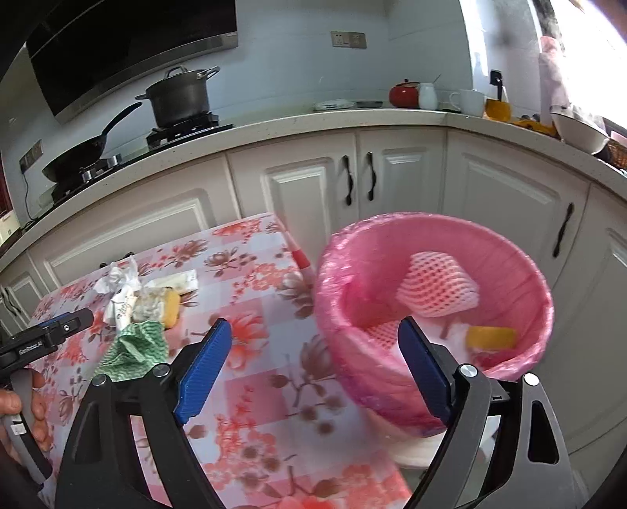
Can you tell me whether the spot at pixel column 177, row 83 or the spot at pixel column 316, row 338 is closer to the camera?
the spot at pixel column 316, row 338

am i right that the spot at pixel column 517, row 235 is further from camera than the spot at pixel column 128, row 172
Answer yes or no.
yes

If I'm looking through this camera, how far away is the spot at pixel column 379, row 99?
979 mm

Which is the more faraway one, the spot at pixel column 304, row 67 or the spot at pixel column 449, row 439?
the spot at pixel column 304, row 67

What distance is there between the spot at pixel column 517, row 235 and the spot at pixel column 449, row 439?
613 mm

